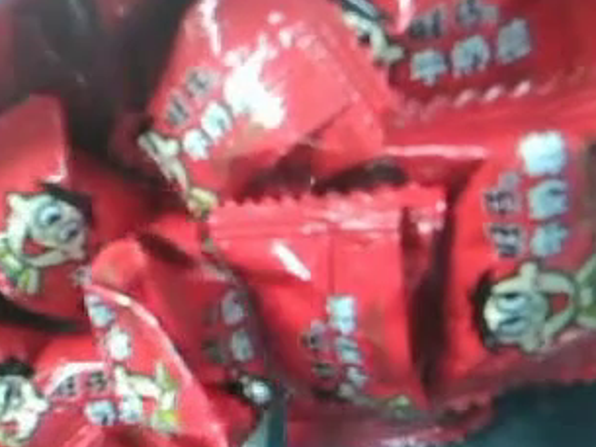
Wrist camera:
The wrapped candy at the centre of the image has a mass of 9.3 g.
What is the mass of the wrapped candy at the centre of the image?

9.3 g

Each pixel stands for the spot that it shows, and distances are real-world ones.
From the spot at 303,252, how far is the spot at 350,323?

approximately 1.0 centimetres

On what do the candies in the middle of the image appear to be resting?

They appear to be resting on other wrapped candies heaped closely together.

What's the depth of the spot at 387,57 in this frame?

approximately 11.4 centimetres

Depth estimate for the red candy at 149,364, please.

approximately 11.5 centimetres

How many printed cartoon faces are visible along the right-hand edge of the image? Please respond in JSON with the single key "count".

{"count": 1}

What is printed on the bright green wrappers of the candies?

The wrappers are not green but red, and they are printed with a cartoon character and Chinese characters.

Give me the direct distance from the red candy at 149,364 to the spot at 387,57.

approximately 4.6 centimetres

